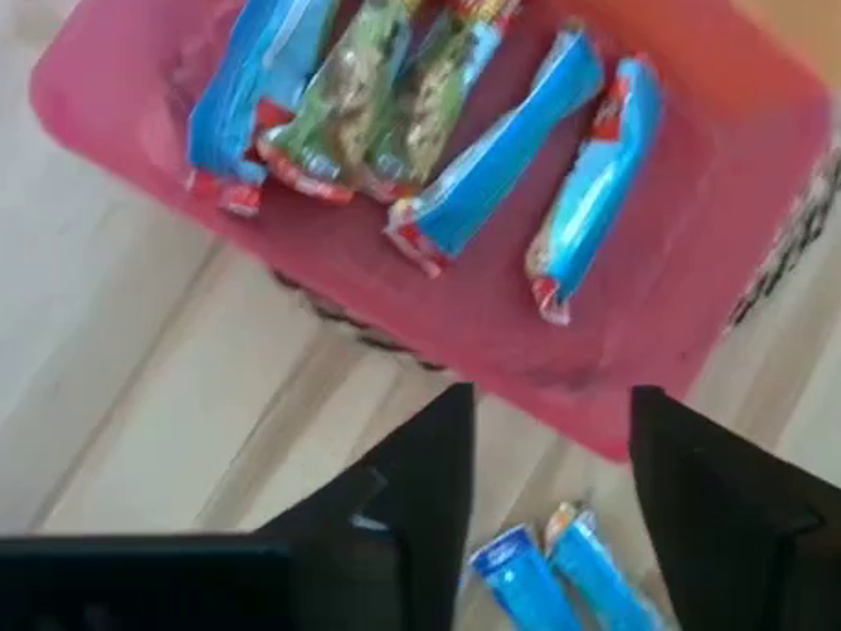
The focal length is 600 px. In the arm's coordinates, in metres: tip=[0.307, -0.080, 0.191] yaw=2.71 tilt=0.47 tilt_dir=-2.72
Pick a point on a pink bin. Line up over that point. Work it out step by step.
Pink bin: pixel (129, 63)
Spot straight below the gripper: (405, 348)
Offset right in the picture ≈ -0.104 m
Offset up in the picture ≈ 0.107 m
Picture right, in the arm's axes = (cos(yaw), sin(yaw)) = (cos(2.71), sin(2.71)) = (-0.908, 0.418)
Picture up, in the arm's axes = (-sin(yaw), cos(yaw)) = (-0.418, -0.908)
Move = offset right × picture right + offset up × picture up = -0.104 × (-0.908, 0.418) + 0.107 × (-0.418, -0.908) = (0.050, -0.141) m
Target = tip + move = (0.307, -0.080) + (0.050, -0.141) = (0.357, -0.221) m
Length of the move = √(0.050² + (-0.141)²) = 0.150 m
Lined up already (within 0.02 m)? 0.150 ≥ 0.02, so no
